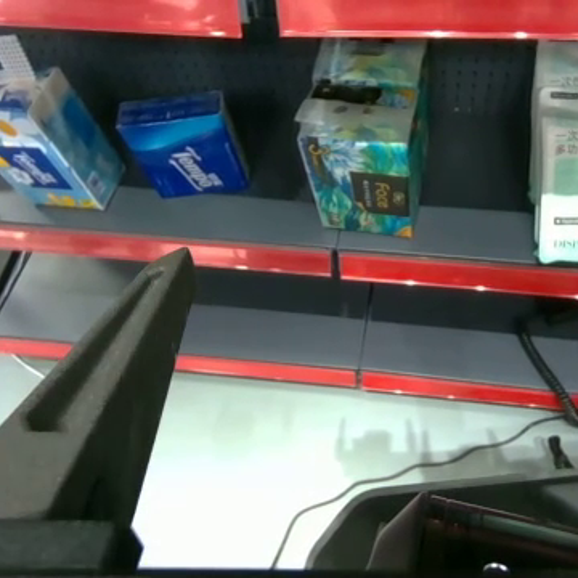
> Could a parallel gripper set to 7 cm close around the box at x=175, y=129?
no
